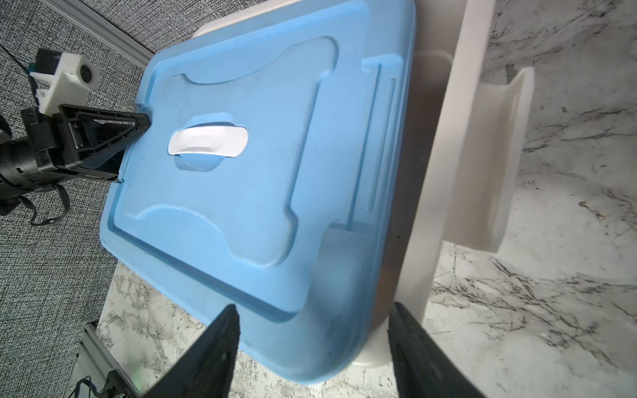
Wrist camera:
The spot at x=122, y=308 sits 547 mm from the camera.
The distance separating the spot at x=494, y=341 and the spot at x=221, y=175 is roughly 284 mm.
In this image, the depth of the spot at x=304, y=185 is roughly 138 mm.
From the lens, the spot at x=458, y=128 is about 106 mm away.
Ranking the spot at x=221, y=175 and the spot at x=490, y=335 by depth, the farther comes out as the spot at x=490, y=335.
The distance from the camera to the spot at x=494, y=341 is 207 mm.
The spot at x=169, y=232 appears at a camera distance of 201 mm.
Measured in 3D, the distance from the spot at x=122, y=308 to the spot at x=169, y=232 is 535 mm.
